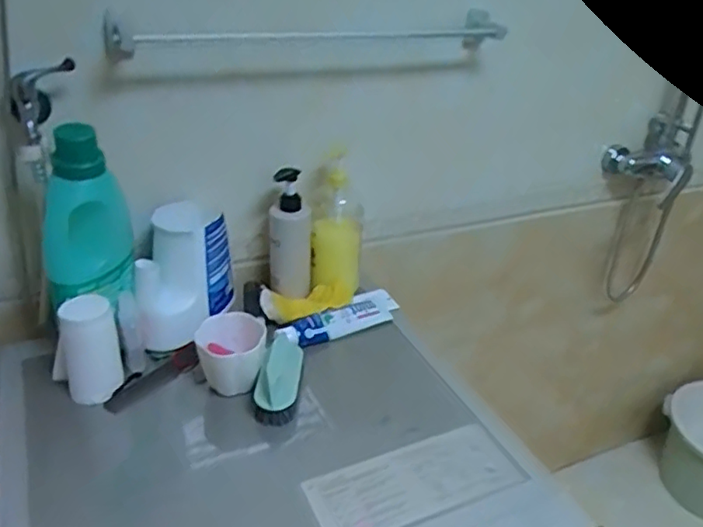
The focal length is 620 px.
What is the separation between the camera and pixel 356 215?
1052 mm

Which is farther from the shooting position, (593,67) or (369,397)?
(593,67)

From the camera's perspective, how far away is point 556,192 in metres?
1.34

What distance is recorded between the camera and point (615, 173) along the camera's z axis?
1368 mm

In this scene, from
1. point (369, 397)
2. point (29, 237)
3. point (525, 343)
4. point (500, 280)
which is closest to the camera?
point (29, 237)

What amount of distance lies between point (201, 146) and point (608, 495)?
1.71 meters

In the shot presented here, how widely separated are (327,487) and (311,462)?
115mm

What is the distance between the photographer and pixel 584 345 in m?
1.71

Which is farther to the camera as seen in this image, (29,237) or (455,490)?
(29,237)

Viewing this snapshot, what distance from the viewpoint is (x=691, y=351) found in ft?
6.30

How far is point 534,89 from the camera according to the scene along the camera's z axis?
123.0 centimetres

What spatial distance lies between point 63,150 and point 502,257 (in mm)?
929

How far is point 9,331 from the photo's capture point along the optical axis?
3.440 ft

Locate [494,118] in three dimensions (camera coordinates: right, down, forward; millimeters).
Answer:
(279, -284, 1205)

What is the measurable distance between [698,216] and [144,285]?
57.64 inches

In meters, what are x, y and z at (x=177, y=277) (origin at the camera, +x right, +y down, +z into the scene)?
(-0.255, 0.021, 0.908)

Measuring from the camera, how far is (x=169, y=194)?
3.150 ft

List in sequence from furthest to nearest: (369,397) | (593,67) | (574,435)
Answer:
(574,435), (593,67), (369,397)

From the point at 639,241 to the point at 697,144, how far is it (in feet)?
0.94

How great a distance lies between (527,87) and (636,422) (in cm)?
134.8

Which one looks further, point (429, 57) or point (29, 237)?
point (429, 57)

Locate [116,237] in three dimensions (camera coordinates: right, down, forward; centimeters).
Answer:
(-31.3, -3.5, 82.5)

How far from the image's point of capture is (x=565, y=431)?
6.290ft
